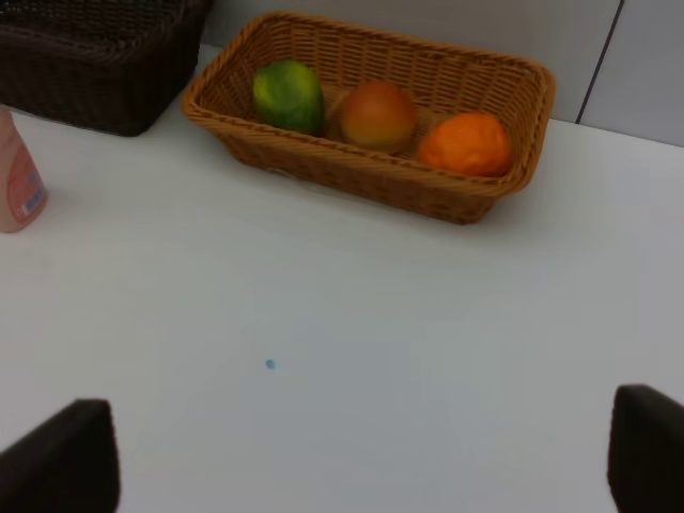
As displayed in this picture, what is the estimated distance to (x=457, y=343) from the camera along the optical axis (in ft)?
1.50

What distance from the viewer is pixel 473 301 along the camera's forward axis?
483 millimetres

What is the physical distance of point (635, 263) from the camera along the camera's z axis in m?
0.52

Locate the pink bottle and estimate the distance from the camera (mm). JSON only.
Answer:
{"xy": [16, 176], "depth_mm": 478}

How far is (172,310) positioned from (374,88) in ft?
0.83

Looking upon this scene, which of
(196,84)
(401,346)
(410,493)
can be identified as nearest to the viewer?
(410,493)

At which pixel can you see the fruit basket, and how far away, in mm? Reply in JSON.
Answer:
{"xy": [369, 180], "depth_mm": 520}

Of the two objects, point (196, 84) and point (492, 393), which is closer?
point (492, 393)

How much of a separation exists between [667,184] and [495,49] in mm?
195

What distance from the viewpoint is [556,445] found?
0.41 metres

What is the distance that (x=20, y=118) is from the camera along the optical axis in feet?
1.94

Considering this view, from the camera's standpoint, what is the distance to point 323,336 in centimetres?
45.4

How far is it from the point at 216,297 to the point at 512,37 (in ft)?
1.14

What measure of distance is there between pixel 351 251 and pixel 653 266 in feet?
0.78

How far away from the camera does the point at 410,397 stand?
0.43 meters

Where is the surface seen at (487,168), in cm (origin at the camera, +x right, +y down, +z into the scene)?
(11.0, -7.0, 50.5)

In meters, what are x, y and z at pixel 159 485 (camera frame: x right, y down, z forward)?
(-0.107, 0.131, 0.378)

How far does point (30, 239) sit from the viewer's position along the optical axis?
49.6 cm

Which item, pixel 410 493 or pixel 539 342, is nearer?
pixel 410 493
